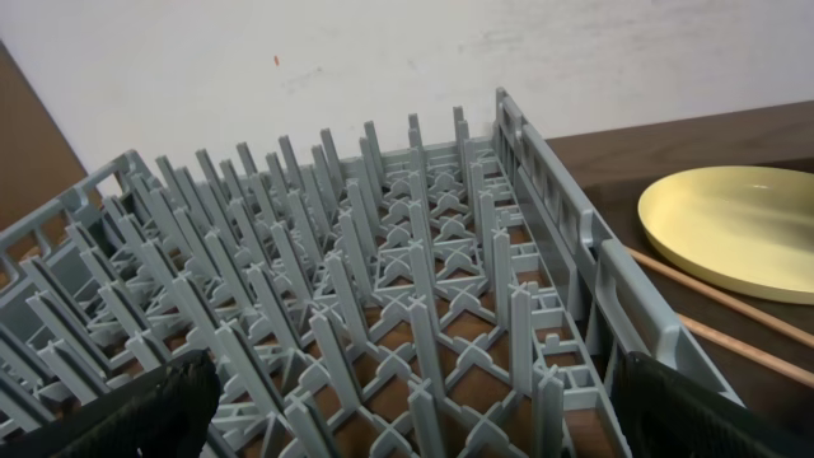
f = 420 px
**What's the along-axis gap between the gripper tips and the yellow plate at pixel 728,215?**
Roughly 26.5 cm ahead of the tips.

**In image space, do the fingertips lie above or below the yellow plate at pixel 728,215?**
In the image, the fingertips are below the yellow plate at pixel 728,215.

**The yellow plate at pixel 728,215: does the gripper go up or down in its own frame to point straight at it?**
Move down.

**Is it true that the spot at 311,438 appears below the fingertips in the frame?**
Yes.

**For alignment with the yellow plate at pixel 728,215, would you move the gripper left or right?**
Right for the yellow plate at pixel 728,215.

